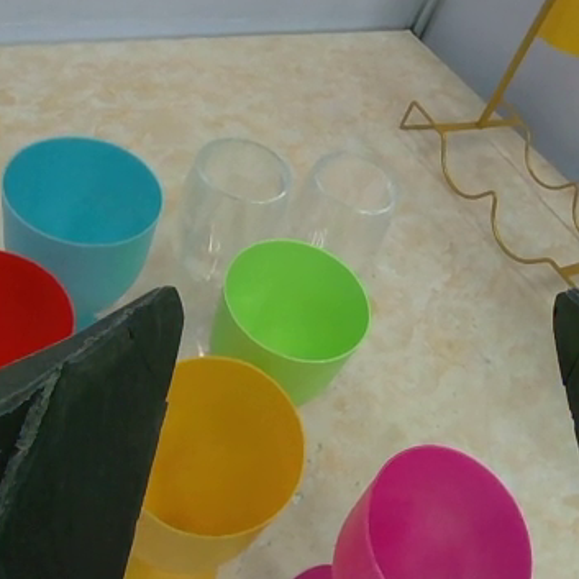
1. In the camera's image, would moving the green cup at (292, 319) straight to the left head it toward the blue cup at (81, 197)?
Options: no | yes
yes
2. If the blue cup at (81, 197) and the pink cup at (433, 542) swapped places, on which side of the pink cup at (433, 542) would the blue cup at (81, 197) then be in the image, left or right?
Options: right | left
right
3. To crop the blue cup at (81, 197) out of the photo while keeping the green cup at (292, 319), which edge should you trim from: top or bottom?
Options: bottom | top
top
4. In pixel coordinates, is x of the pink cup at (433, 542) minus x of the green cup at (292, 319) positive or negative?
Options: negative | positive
positive
